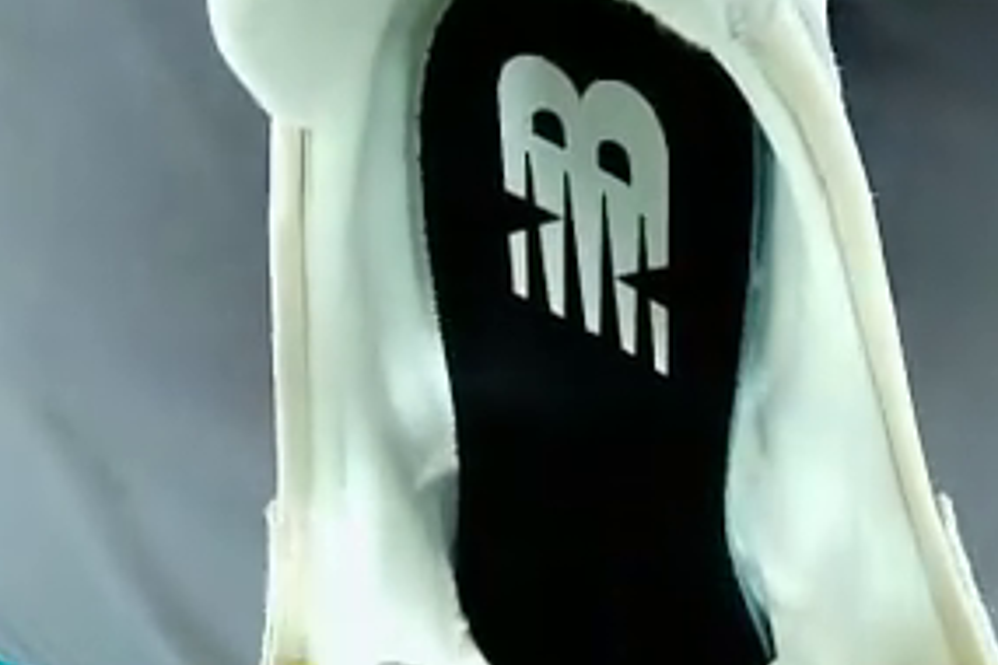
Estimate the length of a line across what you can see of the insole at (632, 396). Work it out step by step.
True size ≈ 5.4 cm
Edges: (455, 398), (735, 396)
Size in pixels = √((735 − 455)² + (398 − 396)²) = 280 px
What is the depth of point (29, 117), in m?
0.17
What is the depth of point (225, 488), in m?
0.22
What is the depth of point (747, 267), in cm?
12.4
